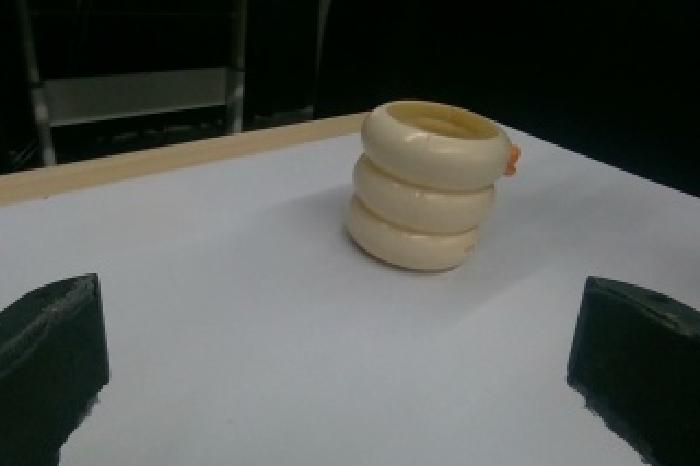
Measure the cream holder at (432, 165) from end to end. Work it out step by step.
Physical span ≈ 12.7 cm
Edges: (399, 266), (451, 108)
Apparent span = sqrt((451 - 399)^2 + (266 - 108)^2) = 166 px
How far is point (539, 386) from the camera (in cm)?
26.9
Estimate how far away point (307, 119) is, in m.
2.55
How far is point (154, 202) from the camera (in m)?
0.38
